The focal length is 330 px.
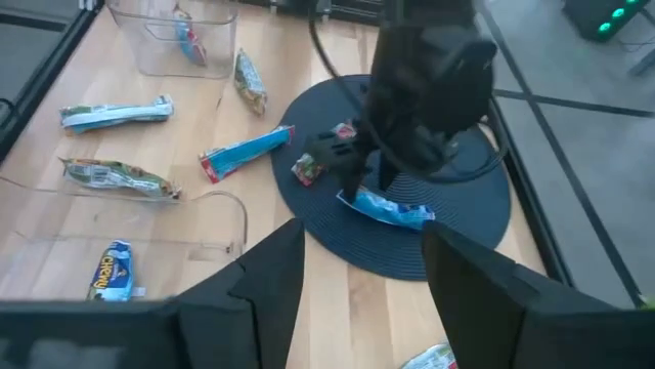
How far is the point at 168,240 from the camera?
38.5cm

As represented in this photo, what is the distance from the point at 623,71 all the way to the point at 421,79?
362.0cm

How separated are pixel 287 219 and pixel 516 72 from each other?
2648 mm

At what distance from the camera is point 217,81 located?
0.538m

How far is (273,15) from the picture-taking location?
2.196 feet

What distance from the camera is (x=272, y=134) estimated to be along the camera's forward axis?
460mm

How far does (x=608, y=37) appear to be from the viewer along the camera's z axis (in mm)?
2985

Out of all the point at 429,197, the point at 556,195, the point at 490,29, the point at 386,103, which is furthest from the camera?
the point at 490,29

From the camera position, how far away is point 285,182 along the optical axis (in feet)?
1.501

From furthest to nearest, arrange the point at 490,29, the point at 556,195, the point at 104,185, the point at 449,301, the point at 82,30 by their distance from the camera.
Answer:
the point at 490,29
the point at 556,195
the point at 82,30
the point at 104,185
the point at 449,301

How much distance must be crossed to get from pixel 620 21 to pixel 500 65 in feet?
4.618

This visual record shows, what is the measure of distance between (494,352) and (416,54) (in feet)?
0.837

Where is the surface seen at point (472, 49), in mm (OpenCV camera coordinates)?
(109, -99, 246)

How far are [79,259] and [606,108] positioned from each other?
3.197 m

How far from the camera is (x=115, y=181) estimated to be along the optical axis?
391 millimetres

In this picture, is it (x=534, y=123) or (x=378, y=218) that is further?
(x=534, y=123)

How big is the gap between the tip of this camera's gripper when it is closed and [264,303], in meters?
0.047

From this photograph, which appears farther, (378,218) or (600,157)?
(600,157)

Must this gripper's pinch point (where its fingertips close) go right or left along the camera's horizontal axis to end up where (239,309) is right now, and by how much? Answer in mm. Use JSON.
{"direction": "left", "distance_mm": 25}

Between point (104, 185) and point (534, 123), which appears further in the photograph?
point (534, 123)

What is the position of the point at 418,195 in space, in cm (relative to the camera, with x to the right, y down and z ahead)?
(13.6, 1.9, 49.0)

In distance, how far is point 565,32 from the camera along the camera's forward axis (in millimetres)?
2988

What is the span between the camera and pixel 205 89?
1.716 ft

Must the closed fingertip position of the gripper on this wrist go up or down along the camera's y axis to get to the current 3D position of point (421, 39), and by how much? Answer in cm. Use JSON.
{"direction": "up", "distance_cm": 13.8}

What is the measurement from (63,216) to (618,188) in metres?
2.609

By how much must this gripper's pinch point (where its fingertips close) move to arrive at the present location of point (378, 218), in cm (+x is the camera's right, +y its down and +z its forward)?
(5.9, 3.0, 33.3)

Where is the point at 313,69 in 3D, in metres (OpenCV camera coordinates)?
(-0.023, -0.206, 0.603)
